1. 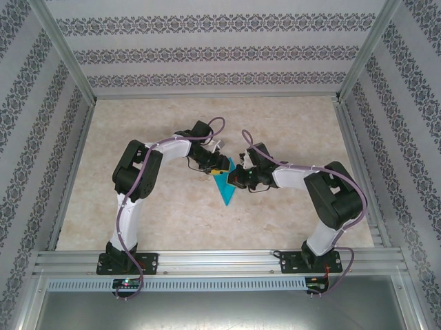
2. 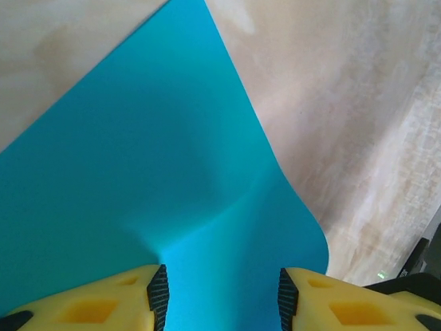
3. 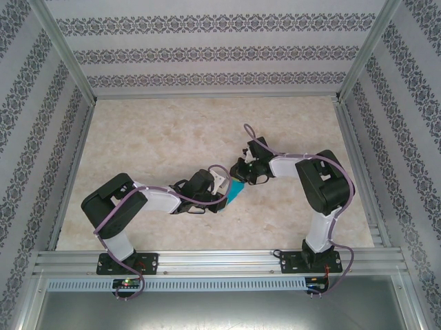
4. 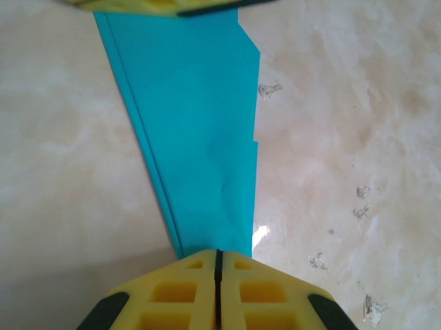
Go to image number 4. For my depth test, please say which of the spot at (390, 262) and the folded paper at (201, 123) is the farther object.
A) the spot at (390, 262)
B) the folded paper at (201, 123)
A) the spot at (390, 262)
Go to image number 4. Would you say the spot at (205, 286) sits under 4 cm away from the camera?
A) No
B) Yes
A) No
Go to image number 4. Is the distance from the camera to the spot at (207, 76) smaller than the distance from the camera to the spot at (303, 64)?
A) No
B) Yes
B) Yes
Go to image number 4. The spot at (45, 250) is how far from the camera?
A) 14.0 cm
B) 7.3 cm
B) 7.3 cm
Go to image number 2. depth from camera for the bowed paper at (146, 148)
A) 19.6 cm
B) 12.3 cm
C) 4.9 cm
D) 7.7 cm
D) 7.7 cm
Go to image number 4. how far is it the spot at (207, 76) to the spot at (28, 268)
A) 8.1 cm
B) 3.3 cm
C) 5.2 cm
A) 8.1 cm
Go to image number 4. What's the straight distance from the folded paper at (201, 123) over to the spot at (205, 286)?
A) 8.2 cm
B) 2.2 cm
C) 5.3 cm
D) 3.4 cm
C) 5.3 cm
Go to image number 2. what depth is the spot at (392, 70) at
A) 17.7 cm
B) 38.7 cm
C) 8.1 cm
A) 17.7 cm
